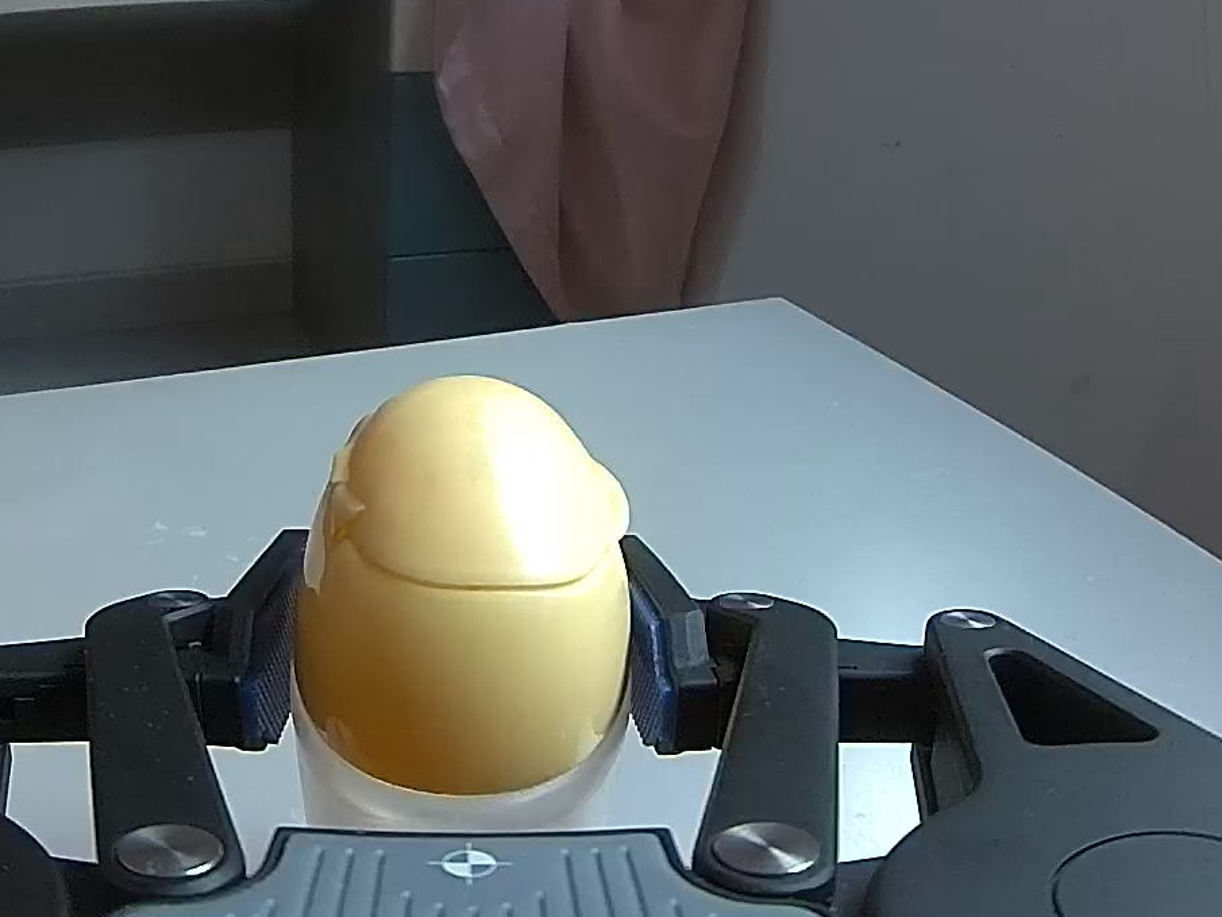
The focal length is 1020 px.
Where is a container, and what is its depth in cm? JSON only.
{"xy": [462, 596], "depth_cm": 10.0}
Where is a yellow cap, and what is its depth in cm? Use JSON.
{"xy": [478, 490], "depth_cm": 10.4}
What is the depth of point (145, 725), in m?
0.076
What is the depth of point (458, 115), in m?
1.112
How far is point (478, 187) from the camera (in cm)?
115.7
